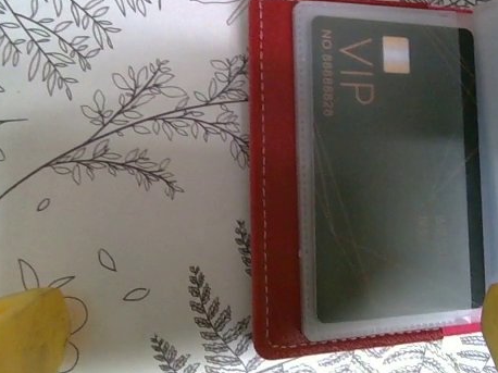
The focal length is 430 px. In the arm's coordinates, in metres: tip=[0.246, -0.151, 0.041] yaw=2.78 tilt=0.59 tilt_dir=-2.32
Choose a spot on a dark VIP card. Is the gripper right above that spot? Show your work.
Dark VIP card: at (399, 235)
Where the gripper would land: (256, 283)
Offset right in the image ~ 0.041 m
Offset up in the image ~ 0.012 m
Image right, in the arm's axes = (cos(yaw), sin(yaw)) = (cos(2.78), sin(2.78)) = (-0.935, 0.354)
Image up, in the arm's axes = (-sin(yaw), cos(yaw)) = (-0.354, -0.935)
Move = offset right * image right + offset up * image up = 0.041 * (-0.935, 0.354) + 0.012 * (-0.354, -0.935) = (-0.043, 0.003) m
New position = tip + move = (0.246, -0.151) + (-0.043, 0.003) = (0.203, -0.148) m
Distance to move = sqrt((-0.043)**2 + 0.003**2) = 0.043 m
Lined up (within 0.02 m)? 0.043 >= 0.02, so no
